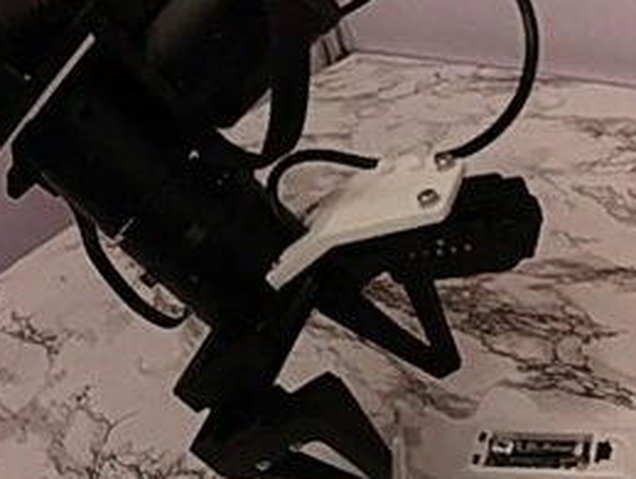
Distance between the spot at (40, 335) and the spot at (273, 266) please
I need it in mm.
360
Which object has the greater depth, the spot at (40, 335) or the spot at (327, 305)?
spot at (40, 335)
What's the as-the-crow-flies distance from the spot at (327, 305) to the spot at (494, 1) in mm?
556
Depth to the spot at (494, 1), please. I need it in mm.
787
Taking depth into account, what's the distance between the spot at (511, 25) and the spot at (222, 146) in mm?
546
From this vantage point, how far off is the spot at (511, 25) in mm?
788
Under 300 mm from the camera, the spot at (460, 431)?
No.
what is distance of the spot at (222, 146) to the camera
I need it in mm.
319
